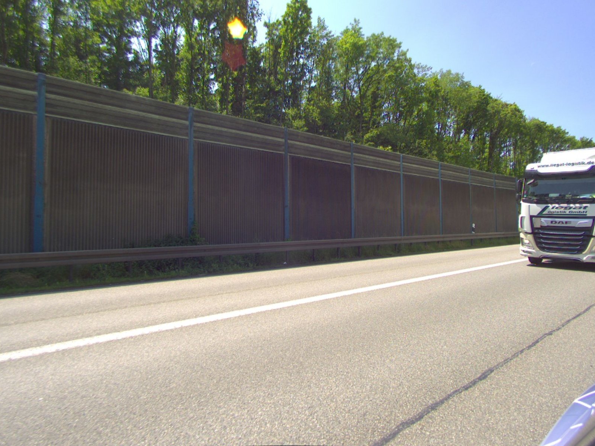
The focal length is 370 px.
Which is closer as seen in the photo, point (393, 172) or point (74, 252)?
point (74, 252)

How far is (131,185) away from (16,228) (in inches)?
115

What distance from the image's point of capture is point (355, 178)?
17.2 m

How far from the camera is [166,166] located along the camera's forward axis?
439 inches

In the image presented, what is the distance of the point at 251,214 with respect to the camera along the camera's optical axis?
519 inches

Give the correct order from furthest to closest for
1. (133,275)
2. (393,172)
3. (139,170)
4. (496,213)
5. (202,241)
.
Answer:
(496,213) > (393,172) > (202,241) > (139,170) > (133,275)

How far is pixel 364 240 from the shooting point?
15.2m

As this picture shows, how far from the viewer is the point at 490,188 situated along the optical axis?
1047 inches

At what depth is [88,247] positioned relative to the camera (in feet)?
31.8

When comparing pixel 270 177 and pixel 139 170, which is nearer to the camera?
pixel 139 170

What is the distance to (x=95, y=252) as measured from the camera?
8.57 meters

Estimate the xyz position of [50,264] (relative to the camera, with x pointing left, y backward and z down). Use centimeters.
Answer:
(543, -800, 88)

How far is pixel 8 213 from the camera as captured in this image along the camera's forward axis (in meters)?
8.61

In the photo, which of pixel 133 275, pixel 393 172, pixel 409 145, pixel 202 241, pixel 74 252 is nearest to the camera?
pixel 74 252

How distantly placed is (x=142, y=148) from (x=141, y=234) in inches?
95.2

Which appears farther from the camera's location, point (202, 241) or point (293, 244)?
point (293, 244)

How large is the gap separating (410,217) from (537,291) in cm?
1228

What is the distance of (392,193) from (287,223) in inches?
283

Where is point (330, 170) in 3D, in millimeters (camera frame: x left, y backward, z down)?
(-1443, -16013, -2191)

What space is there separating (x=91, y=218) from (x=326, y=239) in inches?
355

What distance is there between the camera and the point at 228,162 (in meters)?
12.6

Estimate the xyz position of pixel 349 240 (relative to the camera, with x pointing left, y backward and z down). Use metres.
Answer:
(-2.05, -14.59, 0.67)

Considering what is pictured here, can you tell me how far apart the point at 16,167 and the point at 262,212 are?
24.0ft
